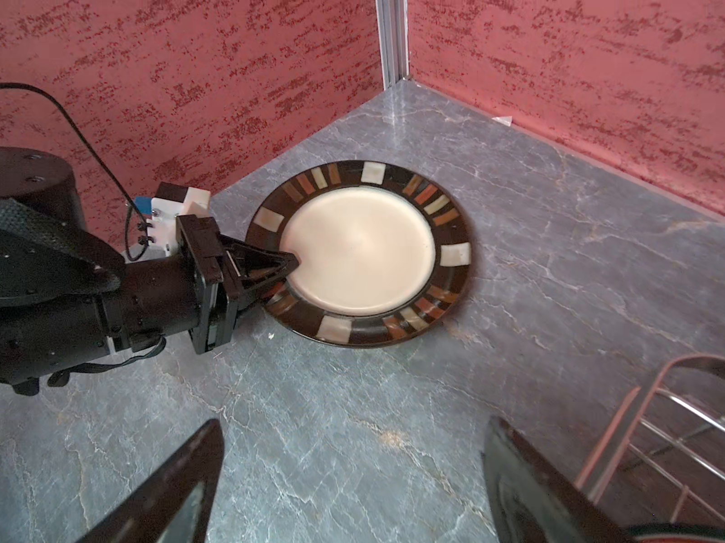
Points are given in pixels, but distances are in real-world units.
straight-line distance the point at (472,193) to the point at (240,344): 30.0 centimetres
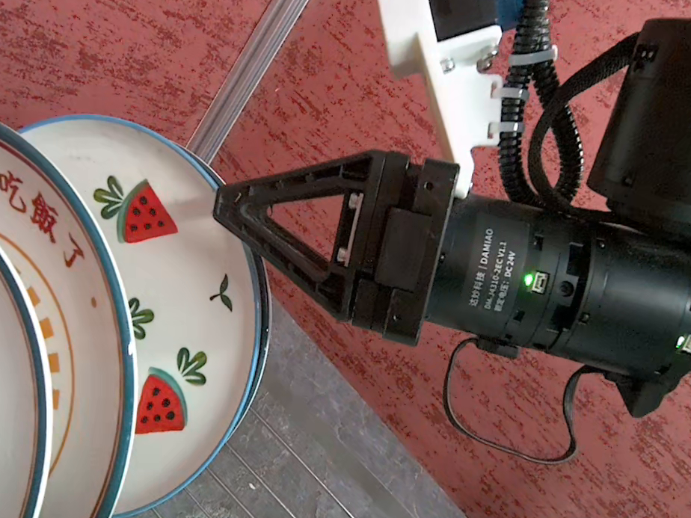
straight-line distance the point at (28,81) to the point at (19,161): 45.3 centimetres
